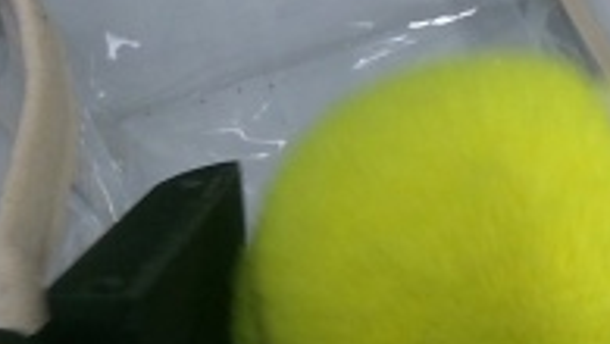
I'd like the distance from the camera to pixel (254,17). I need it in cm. 36.7 centimetres.
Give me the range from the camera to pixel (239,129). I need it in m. 0.339 metres.
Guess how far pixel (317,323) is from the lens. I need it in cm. 7.5 centimetres.
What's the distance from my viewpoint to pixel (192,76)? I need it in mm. 357 millimetres.
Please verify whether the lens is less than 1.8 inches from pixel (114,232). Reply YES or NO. NO.
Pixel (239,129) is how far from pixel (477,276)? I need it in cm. 27.7 centimetres.
